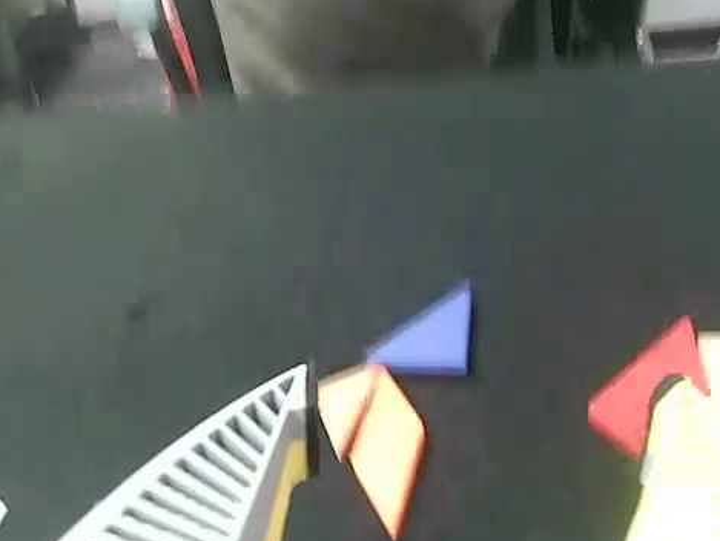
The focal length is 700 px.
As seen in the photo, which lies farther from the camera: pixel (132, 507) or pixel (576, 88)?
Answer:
pixel (576, 88)
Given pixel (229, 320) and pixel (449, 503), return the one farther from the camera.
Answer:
pixel (229, 320)
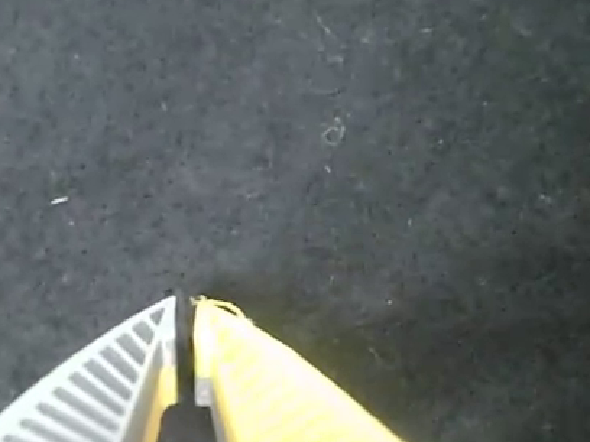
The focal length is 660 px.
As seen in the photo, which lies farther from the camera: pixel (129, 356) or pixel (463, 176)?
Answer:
pixel (463, 176)
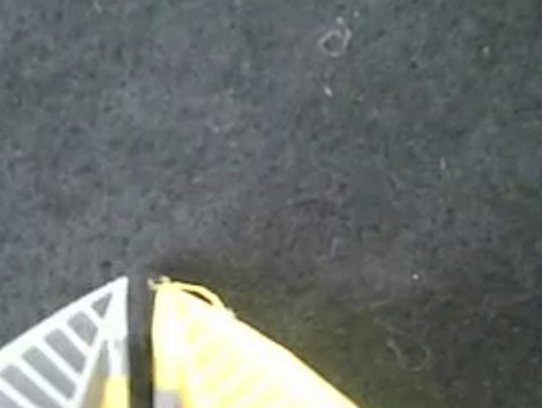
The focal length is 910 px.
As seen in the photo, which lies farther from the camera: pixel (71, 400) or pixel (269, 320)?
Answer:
pixel (269, 320)
